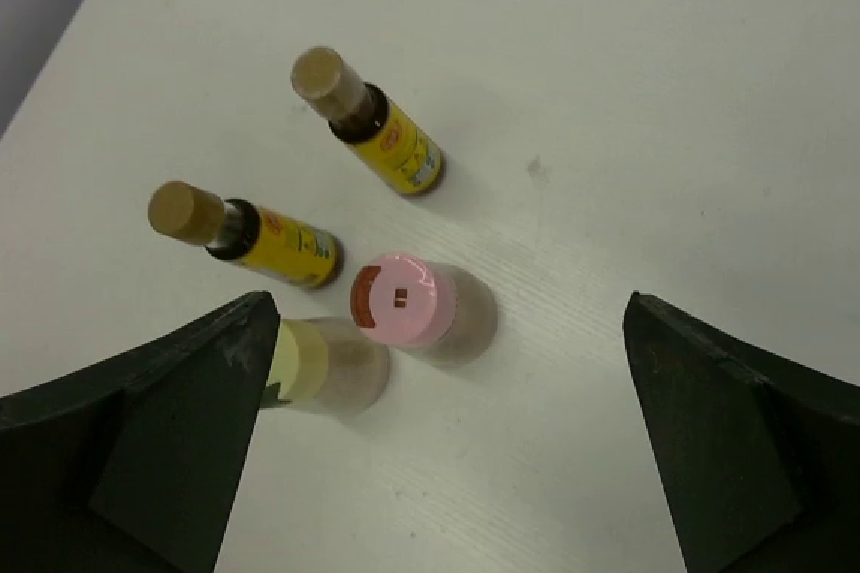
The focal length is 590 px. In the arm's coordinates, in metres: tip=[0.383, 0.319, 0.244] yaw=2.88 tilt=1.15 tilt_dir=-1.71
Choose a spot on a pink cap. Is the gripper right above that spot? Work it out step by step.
Pink cap: pixel (406, 299)
Spot straight below the gripper: (551, 355)
Offset right in the picture: about -0.059 m
Offset up in the picture: about 0.023 m
Picture right, in the arm's axes = (cos(yaw), sin(yaw)) = (cos(2.88), sin(2.88)) = (-0.966, 0.259)
Picture up, in the arm's axes = (-sin(yaw), cos(yaw)) = (-0.259, -0.966)
Move = offset right * picture right + offset up * picture up = -0.059 * (-0.966, 0.259) + 0.023 * (-0.259, -0.966) = (0.051, -0.037) m
New position = tip + move = (0.383, 0.319) + (0.051, -0.037) = (0.434, 0.282) m
Length of the move = sqrt(0.051^2 + (-0.037)^2) = 0.063 m
Lined up (within 0.02 m)? 0.063 >= 0.02, so no
